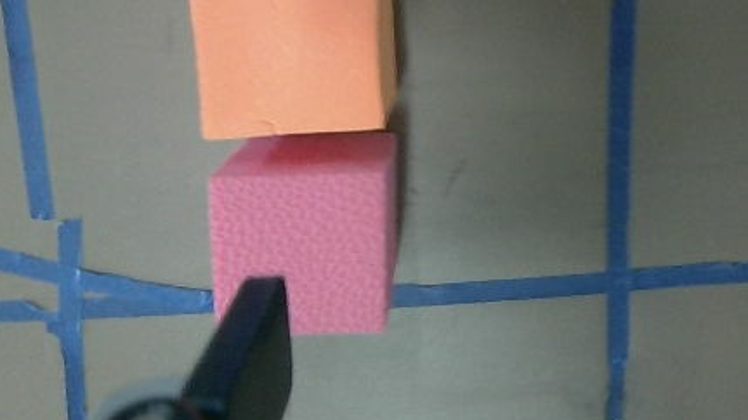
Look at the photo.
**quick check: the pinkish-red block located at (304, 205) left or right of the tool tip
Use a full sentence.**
Relative to the gripper, the pinkish-red block located at (304, 205) is on the left.

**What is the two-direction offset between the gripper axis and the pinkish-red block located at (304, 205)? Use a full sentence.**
To center the pinkish-red block located at (304, 205) on the tool axis, the gripper moves 72mm to the left and 24mm down.

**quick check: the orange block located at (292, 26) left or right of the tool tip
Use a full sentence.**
Relative to the gripper, the orange block located at (292, 26) is on the left.

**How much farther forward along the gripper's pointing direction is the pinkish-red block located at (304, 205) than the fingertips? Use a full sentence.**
Moving straight along its axis, the tool tip reaches the level of the pinkish-red block located at (304, 205) after 116mm.

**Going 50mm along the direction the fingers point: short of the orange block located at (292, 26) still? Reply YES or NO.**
YES

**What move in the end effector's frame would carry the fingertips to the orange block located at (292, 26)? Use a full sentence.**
The hand-frame displacement from the fingertips to the orange block located at (292, 26) is 73mm to the left, 38mm up and 112mm forward.

